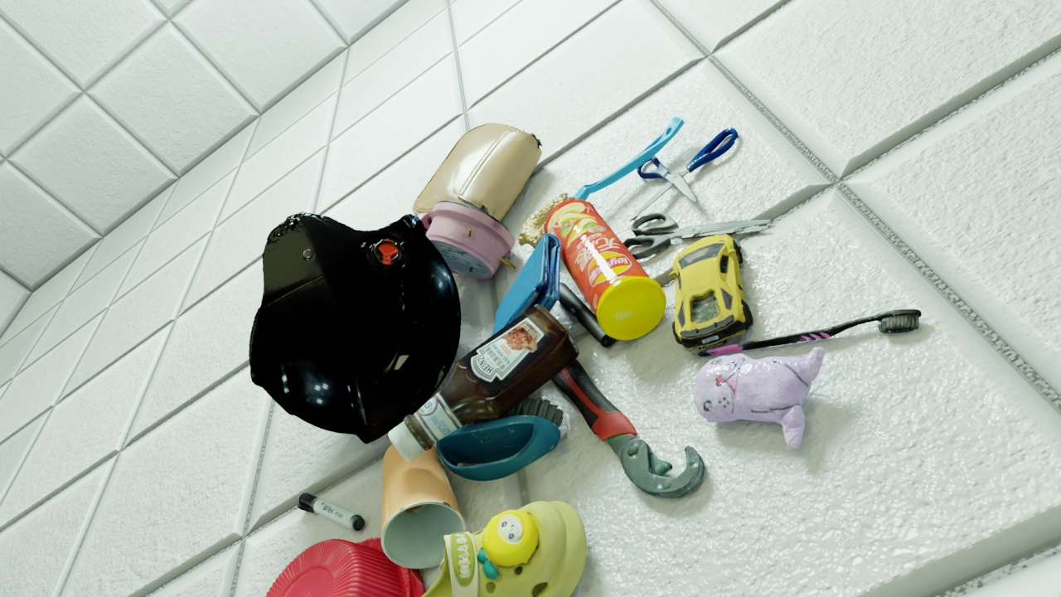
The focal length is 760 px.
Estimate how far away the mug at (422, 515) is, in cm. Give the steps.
Edge pixels: (424, 452), (424, 569)
Physical span across the line of sight ~ 11.6 cm
Span in pixels = 569 - 452 = 117 px
Depth = focal length * physical span / span in pixels = 760 * 11.6 / 117 = 75.4 cm
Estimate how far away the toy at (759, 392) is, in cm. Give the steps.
Edge pixels: (696, 376), (817, 376)
Physical span across the line of sight ~ 9.8 cm
Span in pixels = 817 - 696 = 121 px
Depth = focal length * physical span / span in pixels = 760 * 9.8 / 121 = 61.6 cm
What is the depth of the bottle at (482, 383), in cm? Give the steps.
Edge pixels: (397, 450), (562, 324)
Physical span across the line of sight ~ 20.1 cm
Span in pixels = sqrt((562 - 397)**2 + (450 - 324)**2) = 208 px
Depth = focal length * physical span / span in pixels = 760 * 20.1 / 208 = 73.4 cm
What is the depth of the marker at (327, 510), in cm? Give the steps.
Edge pixels: (298, 498), (364, 526)
Physical span across the line of sight ~ 8.1 cm
Span in pixels = sqrt((364 - 298)**2 + (526 - 498)**2) = 72 px
Depth = focal length * physical span / span in pixels = 760 * 8.1 / 72 = 85.5 cm
